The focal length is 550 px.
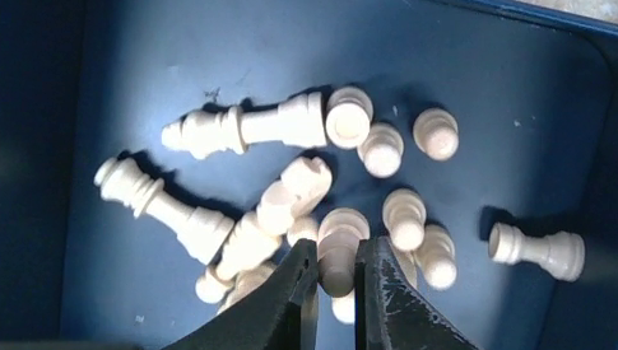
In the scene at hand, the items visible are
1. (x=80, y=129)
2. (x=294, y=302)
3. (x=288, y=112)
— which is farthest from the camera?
(x=80, y=129)

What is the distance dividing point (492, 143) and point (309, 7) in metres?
0.080

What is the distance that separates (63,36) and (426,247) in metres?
0.135

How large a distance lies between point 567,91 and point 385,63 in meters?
0.065

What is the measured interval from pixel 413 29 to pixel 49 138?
0.407ft

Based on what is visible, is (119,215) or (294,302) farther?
(119,215)

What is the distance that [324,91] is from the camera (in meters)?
0.192

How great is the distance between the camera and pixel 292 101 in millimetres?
182

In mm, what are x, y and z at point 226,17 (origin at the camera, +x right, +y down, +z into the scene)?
(-27, -54, 188)

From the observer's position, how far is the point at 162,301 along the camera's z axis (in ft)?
0.716

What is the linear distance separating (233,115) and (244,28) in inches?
1.22

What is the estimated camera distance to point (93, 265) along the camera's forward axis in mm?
217

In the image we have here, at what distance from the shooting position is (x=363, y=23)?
0.604ft

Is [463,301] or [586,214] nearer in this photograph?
[586,214]

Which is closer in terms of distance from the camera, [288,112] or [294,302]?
[294,302]

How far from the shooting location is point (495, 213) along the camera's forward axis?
19.6 centimetres

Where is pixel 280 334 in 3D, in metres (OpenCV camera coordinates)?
(-0.004, 0.024, 0.084)

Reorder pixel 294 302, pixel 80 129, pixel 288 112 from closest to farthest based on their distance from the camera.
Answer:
pixel 294 302 < pixel 288 112 < pixel 80 129

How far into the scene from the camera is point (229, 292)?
0.206 m

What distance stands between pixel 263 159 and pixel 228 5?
54 mm

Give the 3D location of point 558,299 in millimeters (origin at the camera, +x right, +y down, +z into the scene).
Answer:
(93, 47, 196)

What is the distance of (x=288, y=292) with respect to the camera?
10.3 centimetres

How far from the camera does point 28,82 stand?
6.51 inches
